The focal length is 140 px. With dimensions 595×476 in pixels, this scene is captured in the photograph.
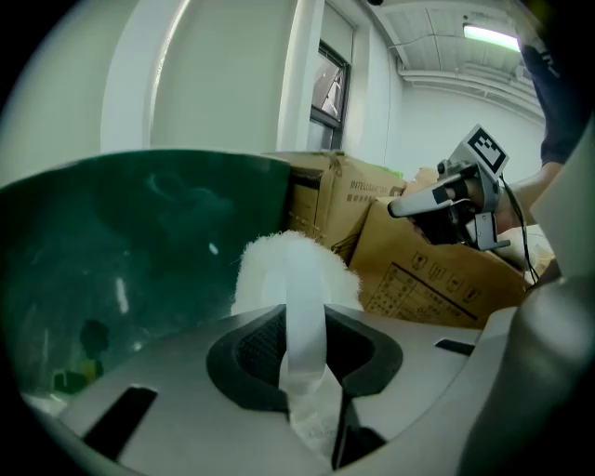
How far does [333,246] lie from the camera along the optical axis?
377 mm

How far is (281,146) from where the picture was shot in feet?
2.81

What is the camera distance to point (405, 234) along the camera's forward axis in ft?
1.03

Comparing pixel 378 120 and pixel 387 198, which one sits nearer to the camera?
pixel 387 198

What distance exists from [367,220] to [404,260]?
157 mm

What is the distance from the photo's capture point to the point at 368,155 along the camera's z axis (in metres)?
1.37

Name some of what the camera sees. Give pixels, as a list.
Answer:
- handle (304, 326)

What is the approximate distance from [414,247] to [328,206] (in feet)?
0.81

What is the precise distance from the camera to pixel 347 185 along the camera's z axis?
0.29 m

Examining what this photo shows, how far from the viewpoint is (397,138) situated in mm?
1710

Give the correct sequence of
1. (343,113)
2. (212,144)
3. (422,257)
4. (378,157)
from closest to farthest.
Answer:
(422,257) → (212,144) → (343,113) → (378,157)

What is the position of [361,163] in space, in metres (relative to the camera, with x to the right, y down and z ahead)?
(0.146, -0.175, 0.291)

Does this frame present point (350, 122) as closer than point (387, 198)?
No

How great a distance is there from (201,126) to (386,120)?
6.692 feet

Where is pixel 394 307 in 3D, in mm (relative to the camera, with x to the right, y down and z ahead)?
(303, 221, 367)

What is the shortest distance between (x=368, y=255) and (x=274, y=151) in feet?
2.99

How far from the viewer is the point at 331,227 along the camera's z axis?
33.7cm

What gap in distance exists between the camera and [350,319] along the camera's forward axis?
0.07 m
